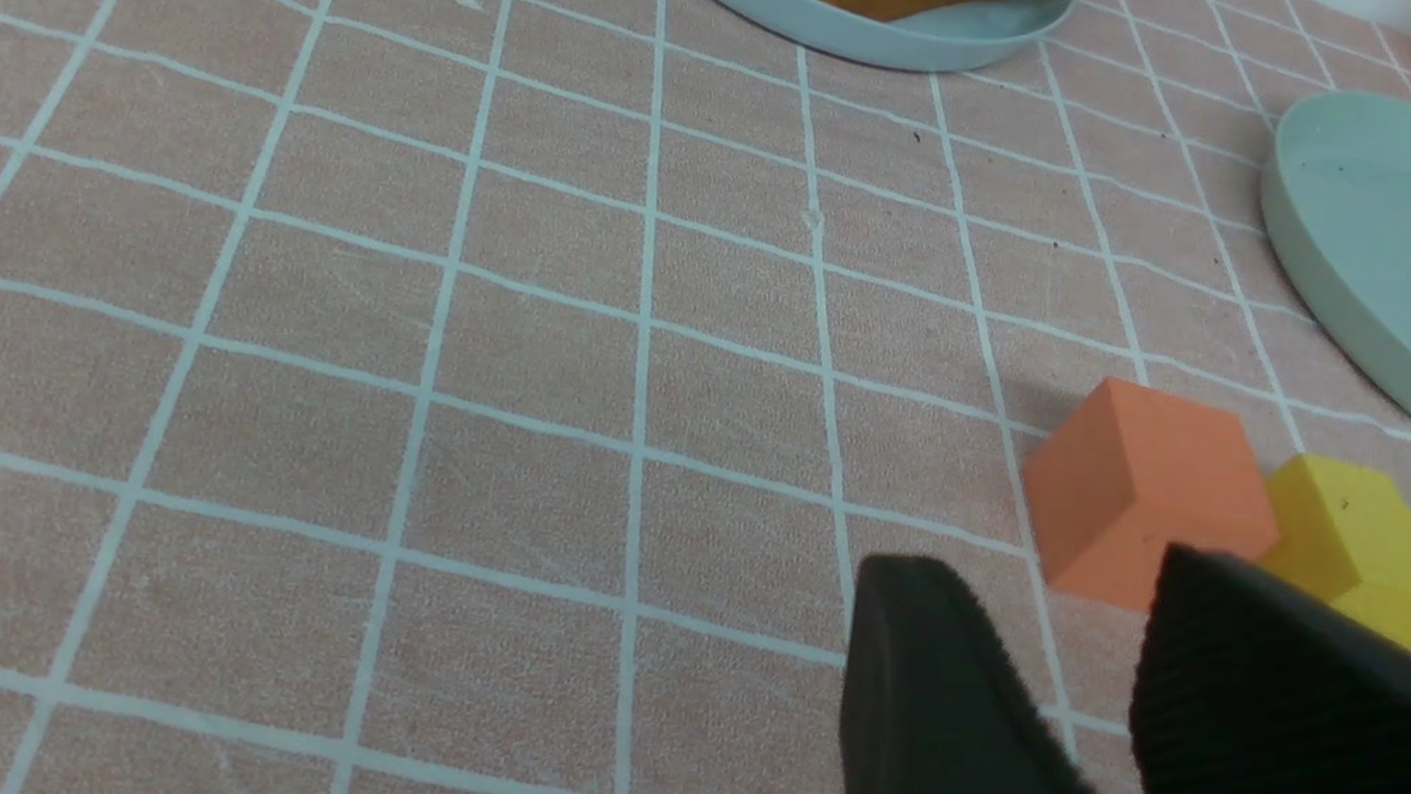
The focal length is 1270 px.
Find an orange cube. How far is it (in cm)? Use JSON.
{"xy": [1140, 477], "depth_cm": 25.9}
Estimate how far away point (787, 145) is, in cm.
36.9
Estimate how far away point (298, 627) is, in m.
0.224
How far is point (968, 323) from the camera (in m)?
0.339
